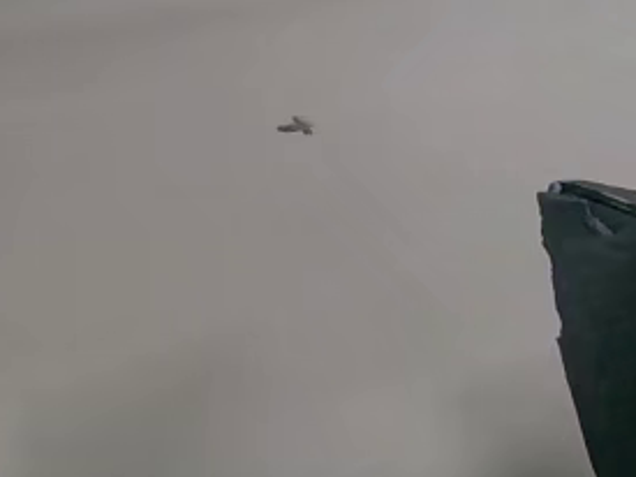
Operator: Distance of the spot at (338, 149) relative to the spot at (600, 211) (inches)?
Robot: 5.0 in
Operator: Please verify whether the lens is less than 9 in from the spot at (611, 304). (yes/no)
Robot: yes
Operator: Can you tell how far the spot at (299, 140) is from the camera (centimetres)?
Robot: 21.9 cm
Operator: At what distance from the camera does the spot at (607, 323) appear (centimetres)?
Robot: 9.3 cm
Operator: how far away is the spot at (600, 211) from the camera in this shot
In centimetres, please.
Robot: 9.6 cm
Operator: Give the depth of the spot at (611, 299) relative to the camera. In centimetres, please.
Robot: 9.2 cm
